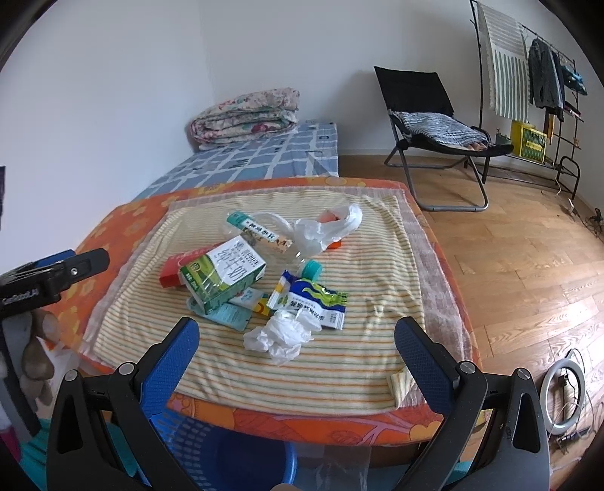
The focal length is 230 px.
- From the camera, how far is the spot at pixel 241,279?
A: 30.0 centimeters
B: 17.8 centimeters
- A
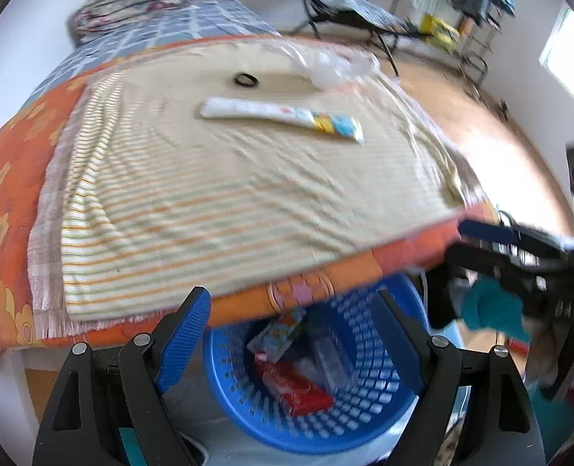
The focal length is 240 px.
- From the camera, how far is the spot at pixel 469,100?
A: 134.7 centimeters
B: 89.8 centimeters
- A
